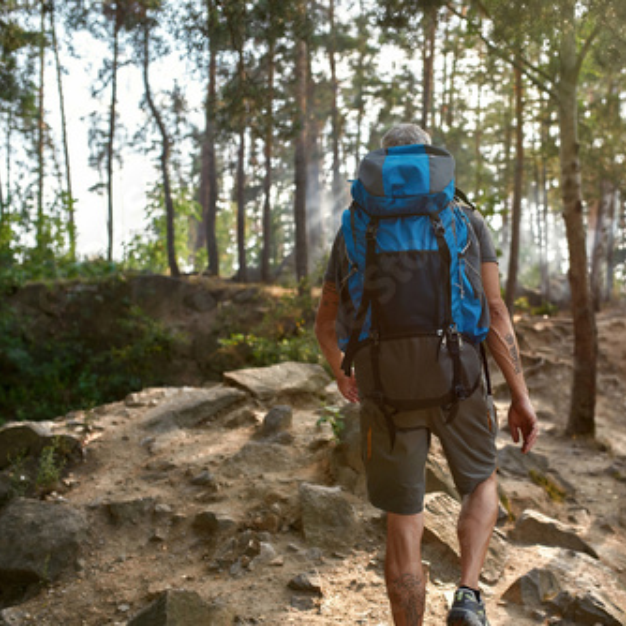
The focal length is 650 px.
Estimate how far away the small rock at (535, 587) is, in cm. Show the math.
Edge pixels: (506, 602), (554, 572)
Physical span ~ 36.5 cm
Apparent span = sqrt((554 - 506)**2 + (602 - 572)**2) = 57 px
Distance from the camera = focal length * physical span / apparent span = 650 * 36.5 / 57 = 416.2 cm
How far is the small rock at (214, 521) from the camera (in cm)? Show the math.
Edge pixels: (194, 516), (236, 527)
Physical span ~ 31.4 cm
Apparent span = sqrt((236 - 194)**2 + (527 - 516)**2) = 43 px
Distance from the camera = focal length * physical span / apparent span = 650 * 31.4 / 43 = 474.7 cm
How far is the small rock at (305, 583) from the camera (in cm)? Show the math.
Edge pixels: (287, 583), (322, 588)
Physical span ~ 21.6 cm
Apparent span = sqrt((322 - 287)**2 + (588 - 583)**2) = 35 px
Distance from the camera = focal length * physical span / apparent span = 650 * 21.6 / 35 = 401.1 cm
